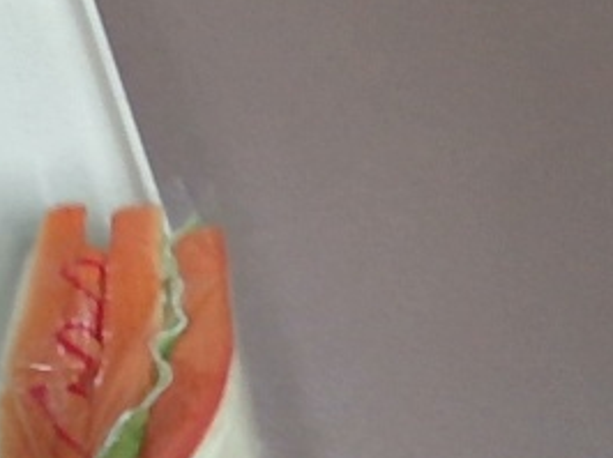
Is there a wrapped sandwich in this image? (Y/N)
Y
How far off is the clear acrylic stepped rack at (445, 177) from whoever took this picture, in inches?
I don't see a clear acrylic stepped rack.
What's the range from the camera to the spot at (321, 337), in inches?
Around 10.8 in.
Checking: how far is the spot at (240, 261) from the spot at (572, 445), in inches?
It's about 4.7 in.
